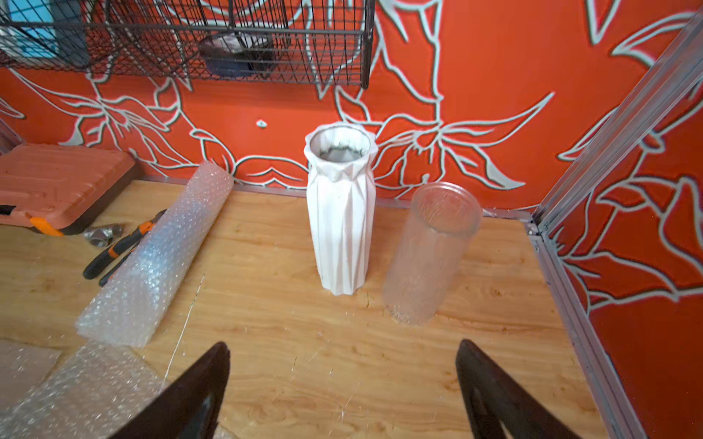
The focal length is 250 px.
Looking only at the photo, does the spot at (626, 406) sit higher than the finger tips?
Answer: No.
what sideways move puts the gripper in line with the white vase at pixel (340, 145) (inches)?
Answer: 0.2 in to the left.
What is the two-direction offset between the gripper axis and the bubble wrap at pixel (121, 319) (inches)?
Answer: Move the gripper 11.4 in to the left and 6.6 in down.
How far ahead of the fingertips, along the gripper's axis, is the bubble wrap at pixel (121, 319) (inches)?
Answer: Roughly 6.4 in.
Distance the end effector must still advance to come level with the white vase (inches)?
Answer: 8.3 in more.
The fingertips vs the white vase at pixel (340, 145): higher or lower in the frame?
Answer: In the frame, the fingertips appear lower than the white vase at pixel (340, 145).
